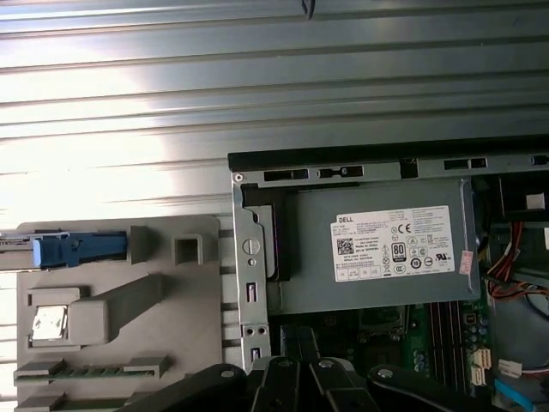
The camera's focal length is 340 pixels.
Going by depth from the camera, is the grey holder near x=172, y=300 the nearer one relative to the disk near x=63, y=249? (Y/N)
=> N
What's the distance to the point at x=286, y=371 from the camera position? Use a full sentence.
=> From the look of it, the point at x=286, y=371 is 0.107 m from the camera.
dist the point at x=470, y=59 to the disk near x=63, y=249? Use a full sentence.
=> The real-world distance between the point at x=470, y=59 and the disk near x=63, y=249 is approximately 0.449 m.
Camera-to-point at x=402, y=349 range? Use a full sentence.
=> Looking through the camera, the point at x=402, y=349 is about 0.352 m away.
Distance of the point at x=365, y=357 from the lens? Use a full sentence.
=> The point at x=365, y=357 sits 0.349 m from the camera.
